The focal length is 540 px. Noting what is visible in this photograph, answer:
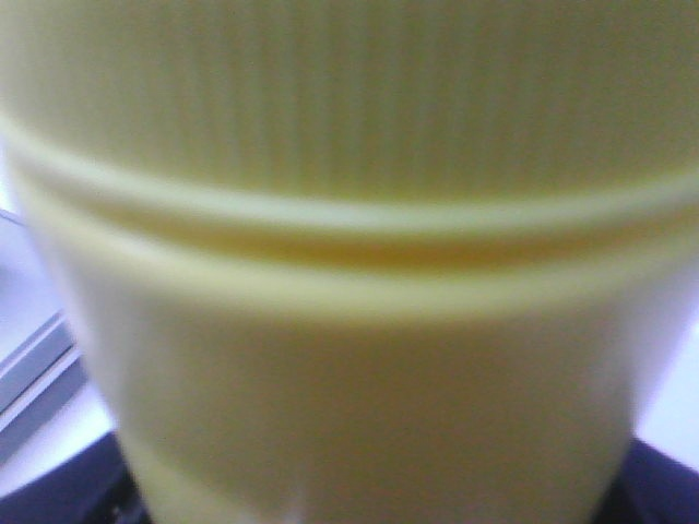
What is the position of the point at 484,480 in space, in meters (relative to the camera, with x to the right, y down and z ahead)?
(0.017, 0.028, 0.066)

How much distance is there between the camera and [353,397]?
0.086 m

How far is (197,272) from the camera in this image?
0.161 m

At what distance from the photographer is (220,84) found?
0.173 m

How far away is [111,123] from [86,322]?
2.98 inches

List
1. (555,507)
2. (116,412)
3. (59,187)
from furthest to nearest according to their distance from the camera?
(59,187)
(116,412)
(555,507)

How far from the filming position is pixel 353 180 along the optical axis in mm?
173

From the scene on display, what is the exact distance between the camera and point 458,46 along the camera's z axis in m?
0.114

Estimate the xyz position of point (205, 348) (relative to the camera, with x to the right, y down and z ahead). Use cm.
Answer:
(-2.6, 1.9, 10.1)

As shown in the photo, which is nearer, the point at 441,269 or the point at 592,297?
the point at 441,269

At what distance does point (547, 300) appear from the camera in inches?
7.74

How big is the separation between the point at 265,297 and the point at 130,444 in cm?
6.3

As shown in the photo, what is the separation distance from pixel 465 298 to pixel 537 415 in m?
0.067

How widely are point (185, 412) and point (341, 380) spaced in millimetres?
26

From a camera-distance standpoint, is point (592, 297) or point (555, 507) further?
point (592, 297)

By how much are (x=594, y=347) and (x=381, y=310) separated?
11.1 cm

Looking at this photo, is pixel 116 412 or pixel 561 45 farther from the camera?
pixel 561 45

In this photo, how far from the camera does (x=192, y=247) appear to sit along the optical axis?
0.589ft

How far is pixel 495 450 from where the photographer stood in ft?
0.254

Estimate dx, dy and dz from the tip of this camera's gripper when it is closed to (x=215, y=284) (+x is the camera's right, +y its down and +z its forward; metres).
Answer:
(-0.039, -0.022, 0.034)

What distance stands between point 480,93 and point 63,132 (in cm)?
16.7

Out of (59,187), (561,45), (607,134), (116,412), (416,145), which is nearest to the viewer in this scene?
(116,412)

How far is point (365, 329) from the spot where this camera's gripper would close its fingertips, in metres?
0.015

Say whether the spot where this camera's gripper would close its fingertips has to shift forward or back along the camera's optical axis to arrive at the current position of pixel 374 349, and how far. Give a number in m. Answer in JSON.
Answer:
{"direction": "back", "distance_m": 0.023}

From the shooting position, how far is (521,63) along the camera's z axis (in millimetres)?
107

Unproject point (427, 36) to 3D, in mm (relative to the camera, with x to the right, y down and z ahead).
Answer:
(19, -48, 123)

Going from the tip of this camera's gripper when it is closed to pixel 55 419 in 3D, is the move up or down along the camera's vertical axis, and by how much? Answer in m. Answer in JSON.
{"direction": "down", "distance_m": 0.042}
